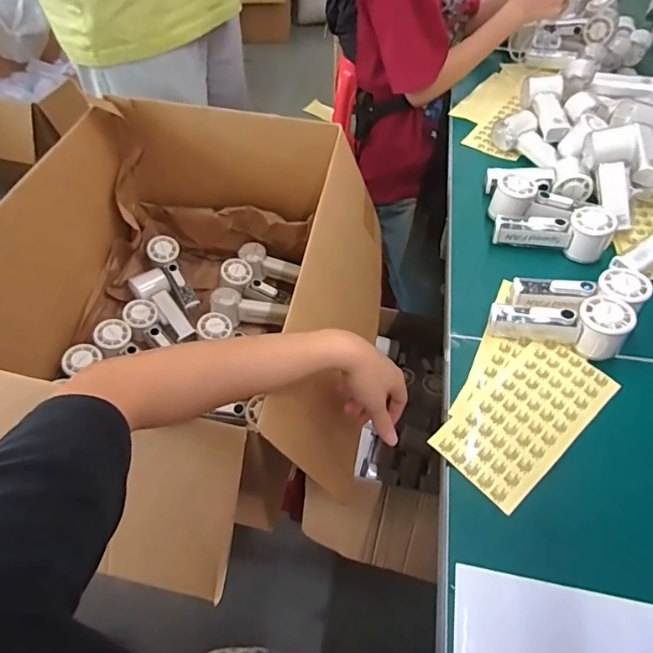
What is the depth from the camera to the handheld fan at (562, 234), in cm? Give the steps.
Edge pixels: (493, 234), (614, 234)
Physical span parallel to the image plane ~ 17.1 cm
Span in pixels = 614 - 493 = 121 px
Focal length ~ 480 px
Distance = focal length * physical span / span in pixels = 480 * 17.1 / 121 = 67.8 cm
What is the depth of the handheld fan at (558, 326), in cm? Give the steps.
Edge pixels: (492, 303), (627, 336)
Physical span parallel to the image plane ~ 16.9 cm
Span in pixels = sqrt((627 - 492)**2 + (336 - 303)**2) = 139 px
Distance = focal length * physical span / span in pixels = 480 * 16.9 / 139 = 58.4 cm
